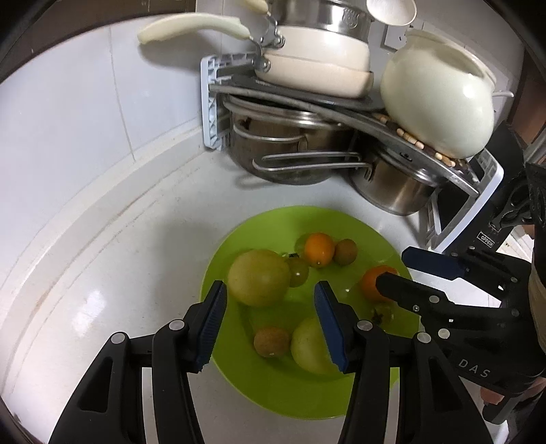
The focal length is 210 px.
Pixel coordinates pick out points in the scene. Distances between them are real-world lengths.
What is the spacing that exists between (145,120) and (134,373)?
0.942 feet

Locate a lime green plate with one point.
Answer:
[273, 396]

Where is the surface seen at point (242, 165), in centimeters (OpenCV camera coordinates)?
(-4.4, -10.2, 31.1)

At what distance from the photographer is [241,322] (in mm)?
166

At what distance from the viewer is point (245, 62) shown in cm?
25.8

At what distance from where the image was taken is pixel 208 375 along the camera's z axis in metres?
0.142

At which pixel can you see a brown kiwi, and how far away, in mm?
(345,252), 205 mm

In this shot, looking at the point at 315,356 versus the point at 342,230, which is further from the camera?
the point at 342,230

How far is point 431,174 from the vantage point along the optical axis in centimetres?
21.1

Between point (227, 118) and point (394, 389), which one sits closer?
point (394, 389)

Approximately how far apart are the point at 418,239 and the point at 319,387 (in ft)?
0.824

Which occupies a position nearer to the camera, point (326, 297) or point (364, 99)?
point (326, 297)

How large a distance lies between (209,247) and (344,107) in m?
0.219

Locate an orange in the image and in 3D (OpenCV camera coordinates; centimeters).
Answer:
(319, 249), at (4.6, 1.7, 19.7)

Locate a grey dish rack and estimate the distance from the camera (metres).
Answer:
(213,102), 0.260 metres

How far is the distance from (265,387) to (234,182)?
256mm

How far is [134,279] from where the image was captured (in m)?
0.186

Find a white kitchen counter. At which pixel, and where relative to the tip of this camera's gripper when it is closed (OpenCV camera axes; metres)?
(102,290), offset (-0.187, 0.031, 0.040)

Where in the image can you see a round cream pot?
(440, 95)

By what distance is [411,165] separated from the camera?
0.217m

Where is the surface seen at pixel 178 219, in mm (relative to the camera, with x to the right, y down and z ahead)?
(-115, -14, 242)

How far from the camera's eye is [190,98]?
261 millimetres

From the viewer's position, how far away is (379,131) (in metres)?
0.181
